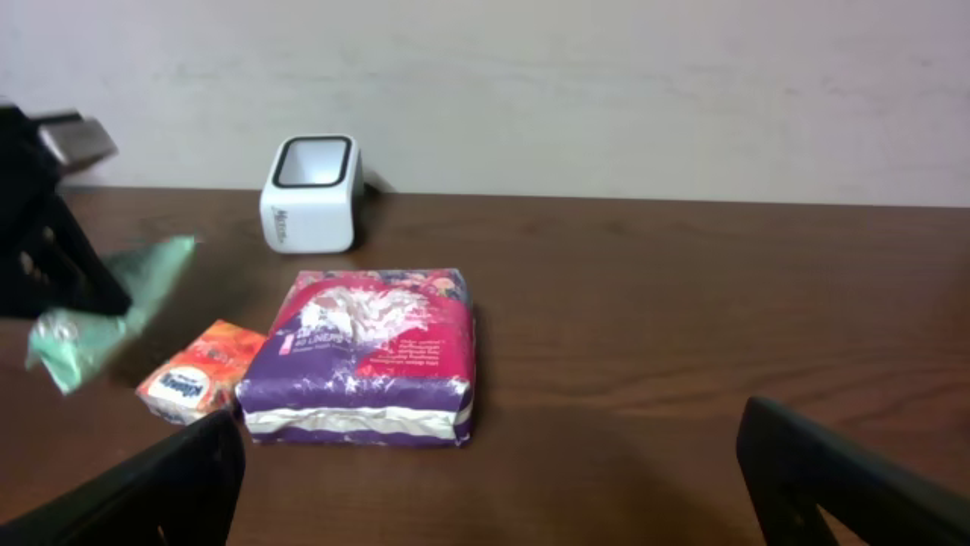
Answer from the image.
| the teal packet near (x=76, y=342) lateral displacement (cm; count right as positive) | -23 |
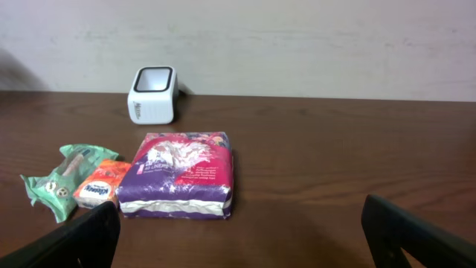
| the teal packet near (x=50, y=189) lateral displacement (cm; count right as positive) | -22 |
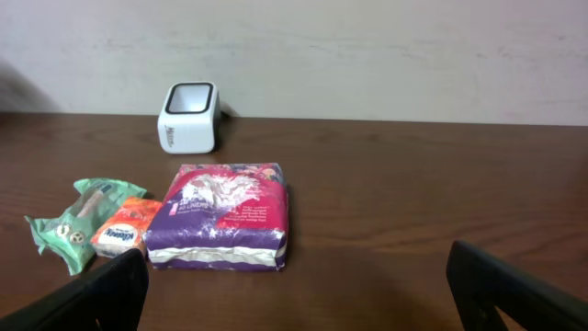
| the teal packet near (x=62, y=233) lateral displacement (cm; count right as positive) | -22 |
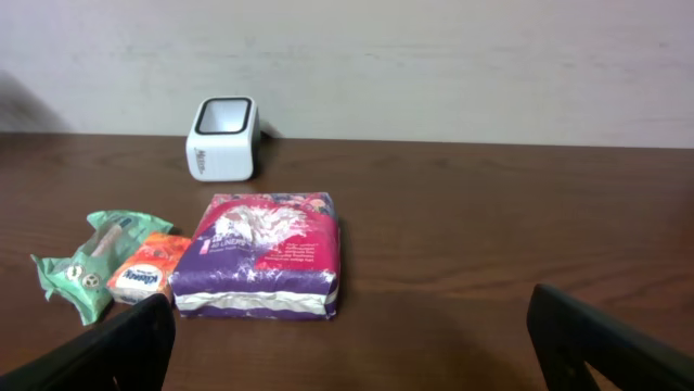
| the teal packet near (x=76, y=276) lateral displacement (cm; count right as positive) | -22 |
